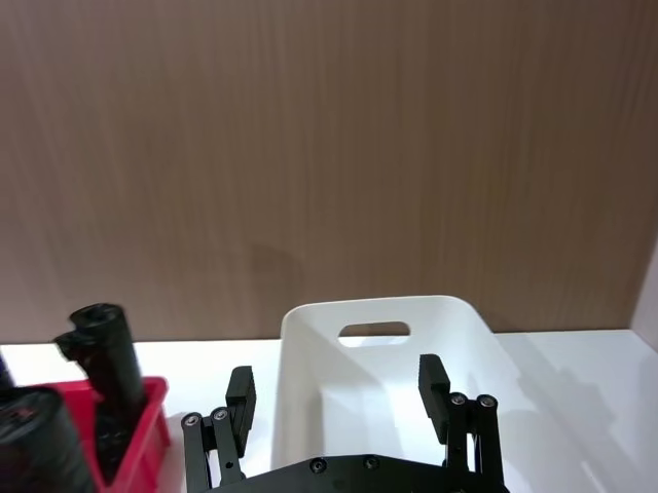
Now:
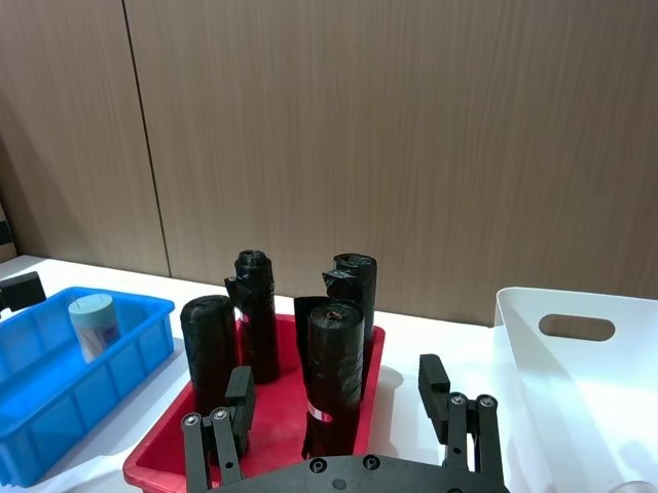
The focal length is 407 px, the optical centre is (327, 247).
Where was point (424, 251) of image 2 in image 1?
[228, 269]
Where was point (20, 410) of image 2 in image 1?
out of view
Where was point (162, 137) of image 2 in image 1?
out of view
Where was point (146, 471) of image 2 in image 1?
out of view
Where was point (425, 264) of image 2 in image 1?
[233, 283]
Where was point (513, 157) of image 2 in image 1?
[296, 158]
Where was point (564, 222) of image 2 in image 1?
[361, 220]
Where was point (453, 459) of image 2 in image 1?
on the gripper
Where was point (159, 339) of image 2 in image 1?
out of view
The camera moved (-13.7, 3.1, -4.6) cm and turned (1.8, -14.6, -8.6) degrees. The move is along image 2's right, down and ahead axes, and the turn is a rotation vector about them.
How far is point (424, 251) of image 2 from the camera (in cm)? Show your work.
In image 1: (228, 269)
Lens distortion: small
Corrected for the turn = (228, 269) rotated by (-1.8, 14.6, 8.6) degrees = (330, 274)
Shift in x = 330 - 424 = -94 px
Pixels from centre = 330 - 327 = 3 px
Depth = (focal length * move right - pixels from centre * move ahead) / shift = (407 * (-13.7) - 3 * (-4.6)) / (-94) = (-5575.9 - (-13.8)) / (-94) = -5562.1 / (-94) = 59.2 cm
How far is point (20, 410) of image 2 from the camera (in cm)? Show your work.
In image 1: out of view, so can't triangulate
Estimated depth: about 45.0 cm
